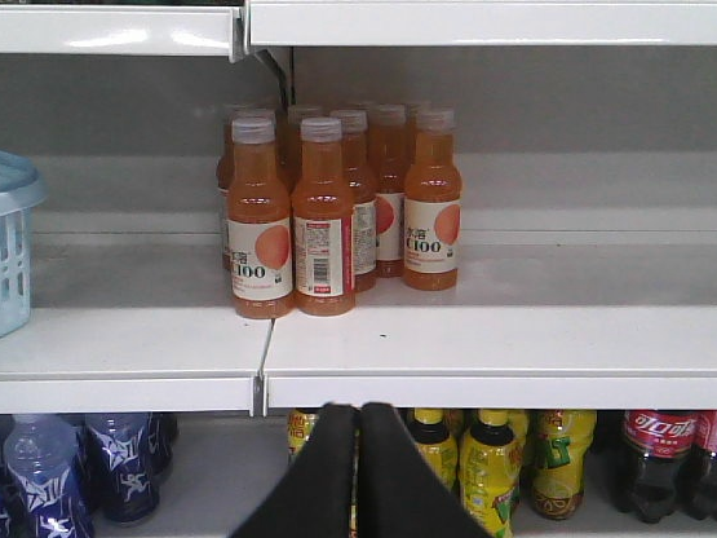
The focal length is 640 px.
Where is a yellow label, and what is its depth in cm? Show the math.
Location: (490, 468)
Opposite edges: (461, 485), (512, 491)
Apparent size = √((512 − 461)² + (491 − 485)²) = 51 px
True size ≈ 5.5 cm
Distance = focal length × true size / apparent size = 640 × 5.5 / 51 = 69.0 cm
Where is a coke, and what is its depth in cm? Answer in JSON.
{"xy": [656, 446], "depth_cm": 75.4}
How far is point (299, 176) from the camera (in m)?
0.648
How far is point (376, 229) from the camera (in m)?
0.734
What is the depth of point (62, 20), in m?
0.441
